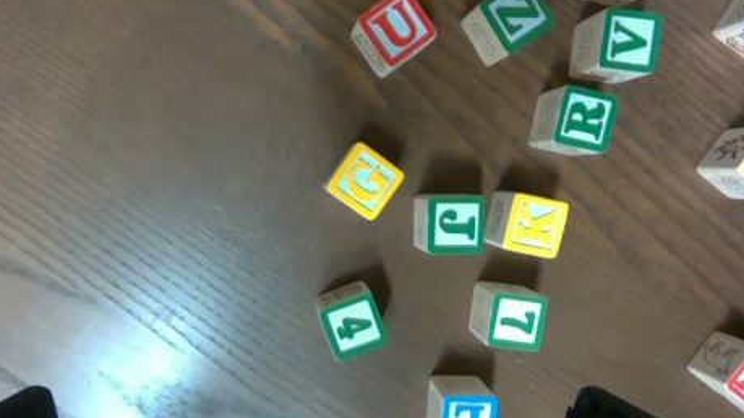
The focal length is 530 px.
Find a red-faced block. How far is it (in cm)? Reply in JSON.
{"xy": [393, 31], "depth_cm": 26.0}
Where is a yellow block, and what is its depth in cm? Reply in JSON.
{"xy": [363, 182], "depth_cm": 26.8}
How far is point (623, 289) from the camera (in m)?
0.310
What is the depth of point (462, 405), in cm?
28.1
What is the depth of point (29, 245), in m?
0.296
